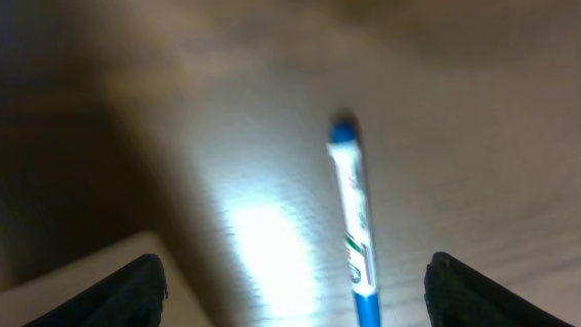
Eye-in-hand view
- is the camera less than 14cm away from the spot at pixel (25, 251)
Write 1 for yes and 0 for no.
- 0
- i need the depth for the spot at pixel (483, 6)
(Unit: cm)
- roughly 15.7cm
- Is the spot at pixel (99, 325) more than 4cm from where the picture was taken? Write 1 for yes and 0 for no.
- 1
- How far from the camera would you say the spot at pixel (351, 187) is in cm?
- roughly 17.7cm
